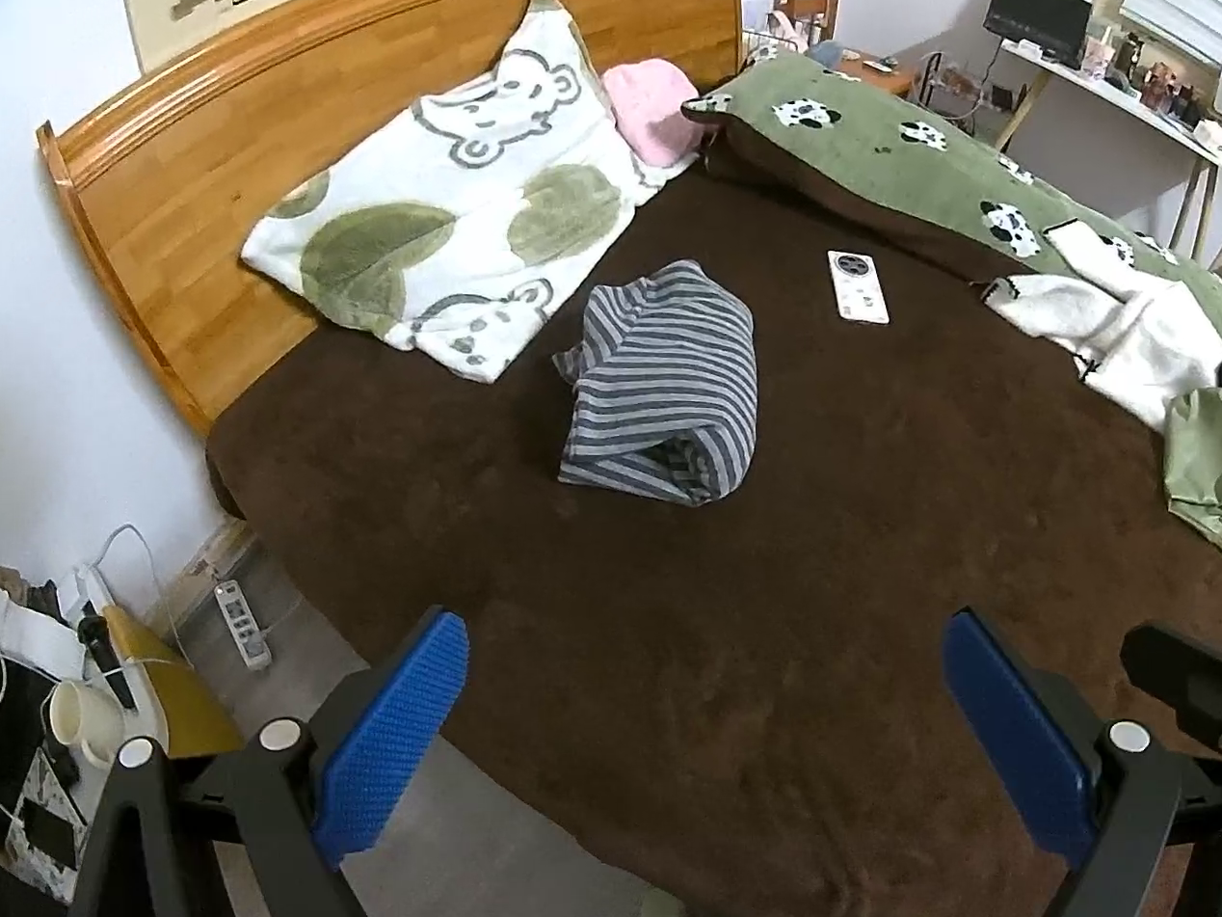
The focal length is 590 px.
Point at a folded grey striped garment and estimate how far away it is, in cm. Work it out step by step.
Pixel: (665, 386)
Edges: (571, 389), (757, 380)
Span in the image = √((757 − 571)² + (389 − 380)²) = 186 px
True span ≈ 20.1 cm
Depth = focal length × true span ÷ span in the image = 590 × 20.1 ÷ 186 = 63.8 cm
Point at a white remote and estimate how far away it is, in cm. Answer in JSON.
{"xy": [857, 287], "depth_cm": 86.8}
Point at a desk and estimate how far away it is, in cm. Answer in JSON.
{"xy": [1147, 107], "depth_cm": 127.9}
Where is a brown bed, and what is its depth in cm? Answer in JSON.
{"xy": [741, 629], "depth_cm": 54.4}
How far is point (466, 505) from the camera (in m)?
0.594
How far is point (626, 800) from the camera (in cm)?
43.6
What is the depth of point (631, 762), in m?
0.458
